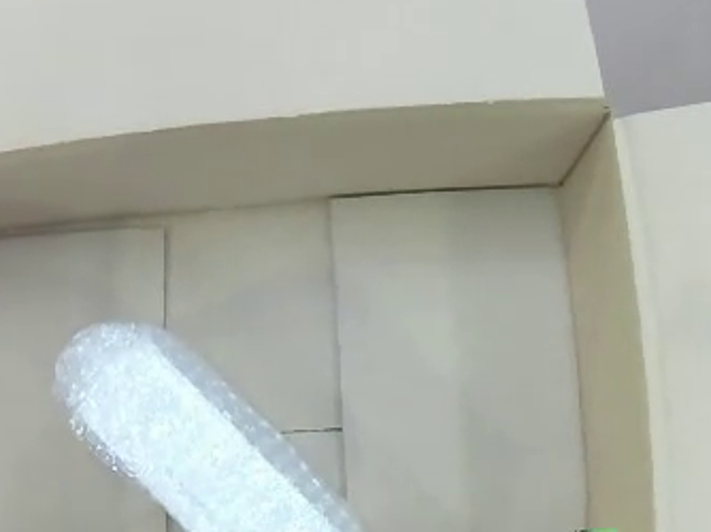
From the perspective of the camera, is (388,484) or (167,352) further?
(388,484)

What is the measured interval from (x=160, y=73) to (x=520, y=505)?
0.269 m

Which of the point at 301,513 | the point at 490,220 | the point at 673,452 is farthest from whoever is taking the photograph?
the point at 490,220

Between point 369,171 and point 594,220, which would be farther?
point 369,171

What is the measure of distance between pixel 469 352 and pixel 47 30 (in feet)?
0.848

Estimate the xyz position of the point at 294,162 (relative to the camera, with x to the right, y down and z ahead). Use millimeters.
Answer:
(-28, -49, 361)

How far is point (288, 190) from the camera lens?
39.6cm

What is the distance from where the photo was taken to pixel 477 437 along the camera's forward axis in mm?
380

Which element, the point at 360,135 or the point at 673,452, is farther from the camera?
the point at 360,135

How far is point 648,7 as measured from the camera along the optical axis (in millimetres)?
438

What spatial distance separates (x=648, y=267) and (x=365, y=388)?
157mm

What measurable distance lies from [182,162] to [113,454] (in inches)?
5.37

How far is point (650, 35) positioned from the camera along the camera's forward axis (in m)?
0.434

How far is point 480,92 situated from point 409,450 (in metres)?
0.179

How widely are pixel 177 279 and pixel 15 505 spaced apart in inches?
6.11

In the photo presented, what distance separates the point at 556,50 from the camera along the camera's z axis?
314 mm

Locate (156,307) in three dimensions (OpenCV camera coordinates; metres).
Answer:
(-0.106, 0.021, 0.401)

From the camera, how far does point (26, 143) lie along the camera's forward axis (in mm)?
315

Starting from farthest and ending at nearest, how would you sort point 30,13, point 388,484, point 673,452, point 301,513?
point 388,484, point 30,13, point 301,513, point 673,452

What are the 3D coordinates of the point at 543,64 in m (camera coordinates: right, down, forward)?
(0.079, -0.086, 0.313)

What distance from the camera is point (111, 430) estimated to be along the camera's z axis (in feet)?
1.023

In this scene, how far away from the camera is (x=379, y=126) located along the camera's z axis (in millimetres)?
329

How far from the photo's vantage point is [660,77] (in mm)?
428
